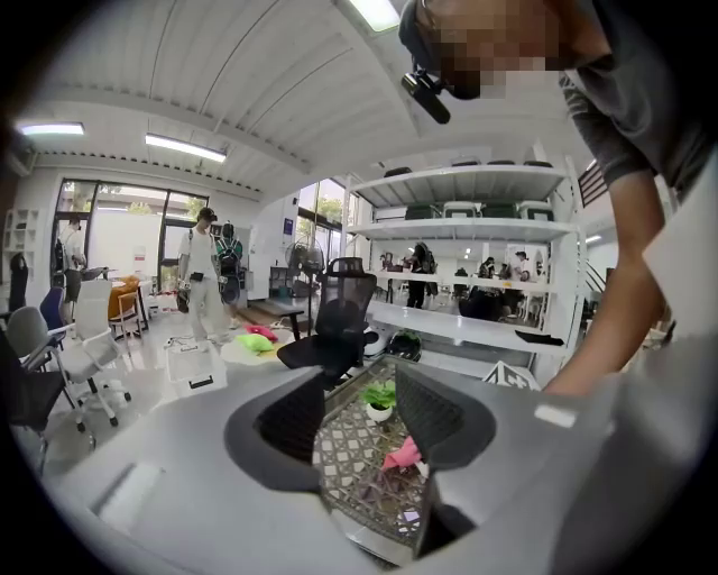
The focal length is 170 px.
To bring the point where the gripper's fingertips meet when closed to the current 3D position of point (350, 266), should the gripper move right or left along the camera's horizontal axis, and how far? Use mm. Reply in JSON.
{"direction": "left", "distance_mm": 92}

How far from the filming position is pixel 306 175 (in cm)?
269.5

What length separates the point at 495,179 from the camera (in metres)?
1.004

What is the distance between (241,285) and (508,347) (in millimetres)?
4346

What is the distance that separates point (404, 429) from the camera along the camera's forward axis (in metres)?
0.341

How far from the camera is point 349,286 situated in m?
1.383

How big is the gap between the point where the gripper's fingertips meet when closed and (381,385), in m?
0.350

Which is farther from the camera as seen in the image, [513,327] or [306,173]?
[306,173]

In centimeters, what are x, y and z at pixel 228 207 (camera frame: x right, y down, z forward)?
(-299.8, -176.9, 304.7)

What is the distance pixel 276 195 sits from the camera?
334.8cm

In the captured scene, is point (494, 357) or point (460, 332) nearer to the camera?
point (460, 332)

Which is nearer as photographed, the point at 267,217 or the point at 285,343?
the point at 285,343

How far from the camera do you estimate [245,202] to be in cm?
335.6

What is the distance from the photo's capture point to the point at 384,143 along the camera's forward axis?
183.7 cm

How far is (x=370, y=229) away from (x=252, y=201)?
3.752 meters

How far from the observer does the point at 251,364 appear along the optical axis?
1.171 meters

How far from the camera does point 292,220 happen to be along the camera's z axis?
180.58 inches

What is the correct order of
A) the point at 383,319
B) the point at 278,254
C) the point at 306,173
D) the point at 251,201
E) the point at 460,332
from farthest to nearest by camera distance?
1. the point at 278,254
2. the point at 251,201
3. the point at 306,173
4. the point at 383,319
5. the point at 460,332

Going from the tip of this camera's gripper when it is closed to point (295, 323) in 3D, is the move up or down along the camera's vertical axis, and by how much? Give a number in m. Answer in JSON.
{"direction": "down", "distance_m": 0.251}

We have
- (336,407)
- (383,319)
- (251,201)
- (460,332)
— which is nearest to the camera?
(336,407)

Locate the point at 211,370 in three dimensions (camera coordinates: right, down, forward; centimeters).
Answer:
(-123.8, 70.6, 104.1)

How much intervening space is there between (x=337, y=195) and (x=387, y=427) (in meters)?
7.436

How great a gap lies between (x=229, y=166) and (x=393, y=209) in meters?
3.186

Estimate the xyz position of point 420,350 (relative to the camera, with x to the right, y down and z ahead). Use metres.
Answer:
(0.582, 0.645, 1.541)

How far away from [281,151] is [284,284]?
3210mm

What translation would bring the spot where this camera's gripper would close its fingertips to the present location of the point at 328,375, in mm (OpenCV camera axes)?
(-194, 465, 779)

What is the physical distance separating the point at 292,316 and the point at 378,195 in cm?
147.3
